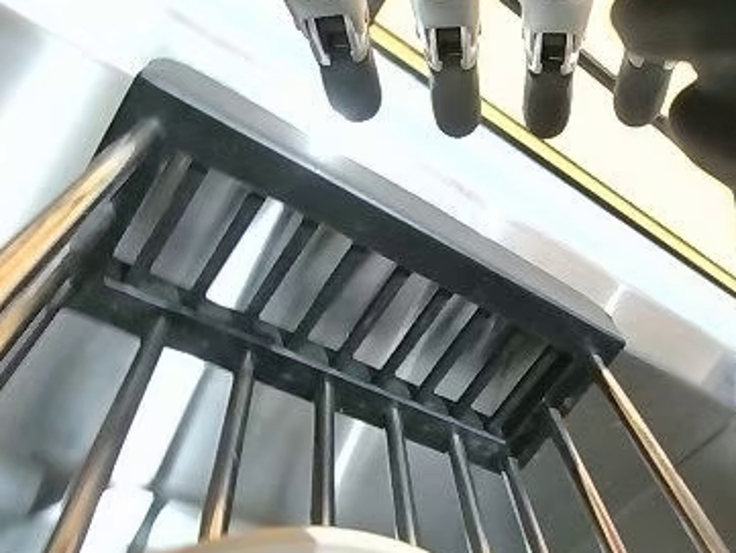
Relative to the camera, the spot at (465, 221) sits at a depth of 24.8 centimetres.
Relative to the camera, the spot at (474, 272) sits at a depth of 23.1 centimetres.
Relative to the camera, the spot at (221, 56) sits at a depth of 22.0 centimetres.
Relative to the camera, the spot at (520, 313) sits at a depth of 24.2 centimetres.
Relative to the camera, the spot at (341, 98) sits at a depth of 16.2 centimetres.
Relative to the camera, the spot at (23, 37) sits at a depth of 19.5 centimetres.
